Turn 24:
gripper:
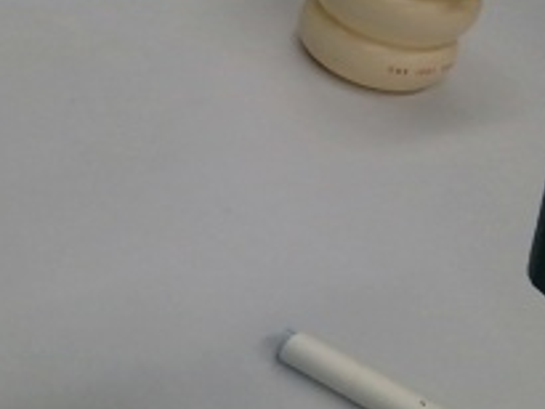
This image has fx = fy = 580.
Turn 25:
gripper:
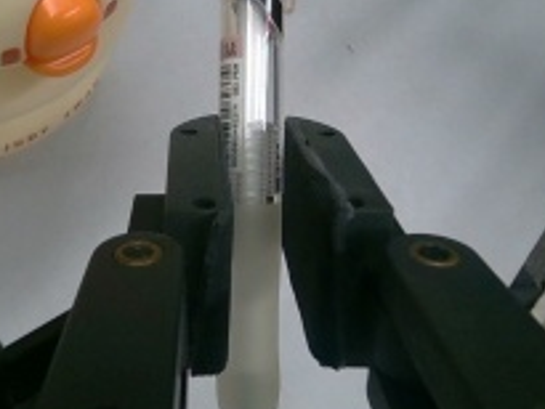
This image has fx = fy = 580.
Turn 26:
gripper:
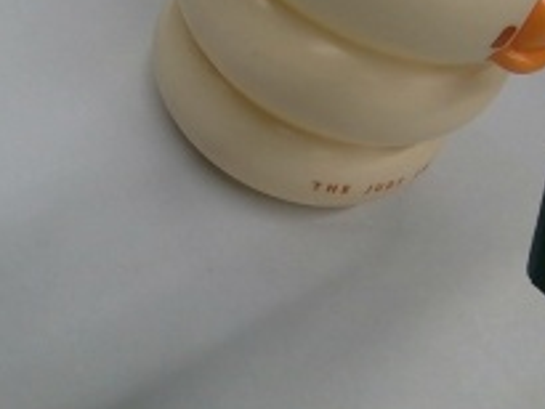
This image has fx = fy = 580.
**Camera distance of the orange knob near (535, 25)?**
about 12.3 cm

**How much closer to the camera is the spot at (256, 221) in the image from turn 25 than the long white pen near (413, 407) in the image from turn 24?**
11.5 cm

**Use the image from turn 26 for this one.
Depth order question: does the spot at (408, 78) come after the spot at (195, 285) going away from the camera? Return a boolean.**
false

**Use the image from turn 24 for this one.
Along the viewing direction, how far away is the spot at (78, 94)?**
about 29.3 cm

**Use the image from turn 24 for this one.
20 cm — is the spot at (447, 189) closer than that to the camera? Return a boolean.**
false

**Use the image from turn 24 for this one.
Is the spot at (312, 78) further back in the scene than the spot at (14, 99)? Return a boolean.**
true

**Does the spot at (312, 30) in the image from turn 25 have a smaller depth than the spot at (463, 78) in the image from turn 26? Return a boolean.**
false

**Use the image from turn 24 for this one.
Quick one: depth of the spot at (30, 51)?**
about 30.7 cm

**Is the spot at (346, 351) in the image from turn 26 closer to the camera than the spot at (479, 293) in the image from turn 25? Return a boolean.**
false

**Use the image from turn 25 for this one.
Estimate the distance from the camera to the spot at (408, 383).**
about 7.4 cm

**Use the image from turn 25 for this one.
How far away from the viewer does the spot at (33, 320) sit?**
about 16.8 cm

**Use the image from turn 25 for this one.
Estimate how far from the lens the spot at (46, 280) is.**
about 17.2 cm

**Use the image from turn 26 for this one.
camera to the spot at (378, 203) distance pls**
about 20.0 cm

